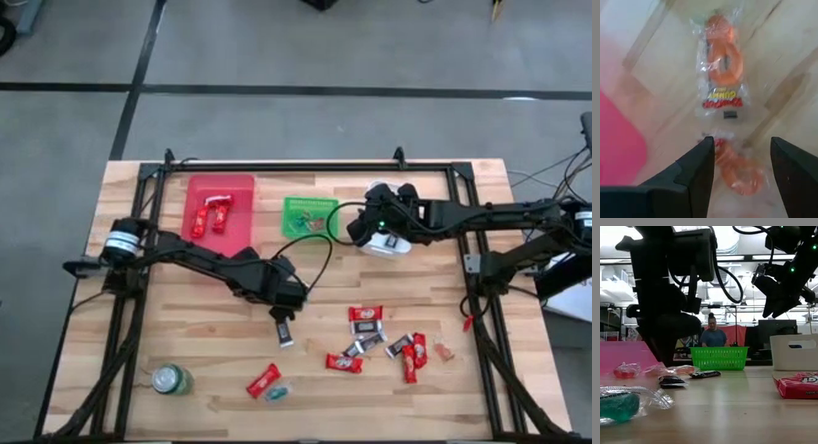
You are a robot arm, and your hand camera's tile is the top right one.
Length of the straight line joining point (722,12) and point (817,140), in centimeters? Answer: Looks like 10.3cm.
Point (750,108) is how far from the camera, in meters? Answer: 0.126m.
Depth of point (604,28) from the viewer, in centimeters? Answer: About 17.1cm from the camera.
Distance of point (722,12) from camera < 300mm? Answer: Yep.
